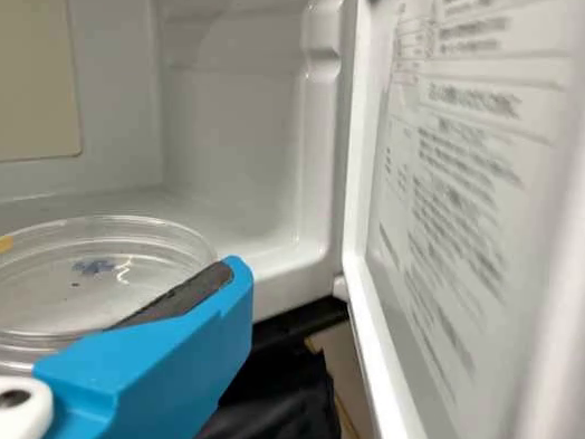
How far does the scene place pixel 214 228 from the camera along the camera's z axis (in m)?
0.431

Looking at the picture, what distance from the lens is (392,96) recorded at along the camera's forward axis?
25.0 cm

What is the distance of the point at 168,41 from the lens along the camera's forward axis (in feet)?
1.606

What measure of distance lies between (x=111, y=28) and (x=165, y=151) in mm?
127

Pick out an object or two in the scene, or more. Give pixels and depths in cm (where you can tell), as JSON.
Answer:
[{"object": "chamber floor", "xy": [266, 236], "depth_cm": 40.7}, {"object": "petri dish", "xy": [87, 298]}]

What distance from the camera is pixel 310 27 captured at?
0.338 meters

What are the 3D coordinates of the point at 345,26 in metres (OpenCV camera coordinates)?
(0.033, -0.121, 0.315)

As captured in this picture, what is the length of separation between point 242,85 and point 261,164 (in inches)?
2.63

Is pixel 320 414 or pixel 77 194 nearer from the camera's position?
pixel 320 414

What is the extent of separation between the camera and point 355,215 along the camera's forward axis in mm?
331

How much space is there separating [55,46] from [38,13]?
29mm

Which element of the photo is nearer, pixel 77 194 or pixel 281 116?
pixel 281 116

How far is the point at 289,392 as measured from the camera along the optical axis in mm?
332

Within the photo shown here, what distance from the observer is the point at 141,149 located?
0.526 m

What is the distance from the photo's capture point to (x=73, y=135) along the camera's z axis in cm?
48.6

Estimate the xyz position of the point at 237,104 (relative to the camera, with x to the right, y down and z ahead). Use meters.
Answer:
(-0.046, -0.096, 0.421)

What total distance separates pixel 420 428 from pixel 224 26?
0.348 metres

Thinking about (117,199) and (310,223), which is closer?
(310,223)
